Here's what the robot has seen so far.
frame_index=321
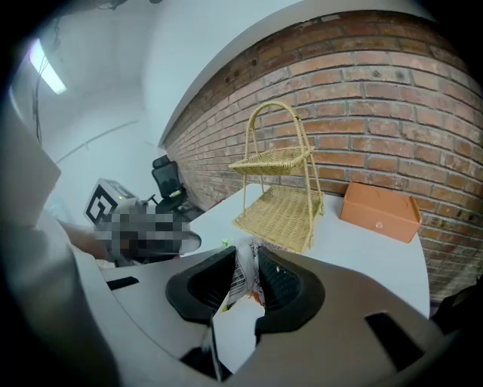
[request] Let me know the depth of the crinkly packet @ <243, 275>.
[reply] Estimated at 9.6 centimetres.
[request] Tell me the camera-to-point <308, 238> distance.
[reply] I'd say 22.6 centimetres.
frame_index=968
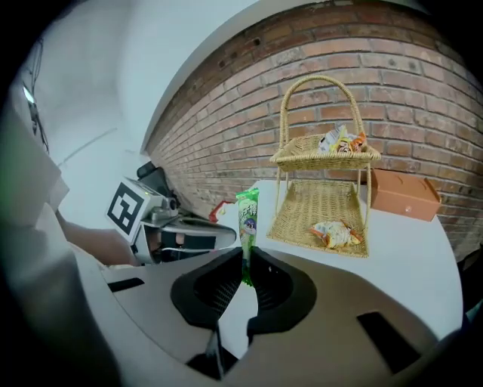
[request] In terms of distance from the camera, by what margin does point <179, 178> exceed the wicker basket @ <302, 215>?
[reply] The gap is 104.5 centimetres.
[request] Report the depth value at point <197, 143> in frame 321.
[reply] Estimated at 99.8 centimetres.
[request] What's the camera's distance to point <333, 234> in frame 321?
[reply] It's 26.8 centimetres away.
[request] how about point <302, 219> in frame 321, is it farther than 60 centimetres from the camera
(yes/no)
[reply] No.
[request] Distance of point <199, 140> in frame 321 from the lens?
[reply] 95.3 centimetres from the camera.
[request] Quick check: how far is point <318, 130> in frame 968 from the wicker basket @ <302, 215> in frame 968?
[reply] Around 31.3 centimetres.
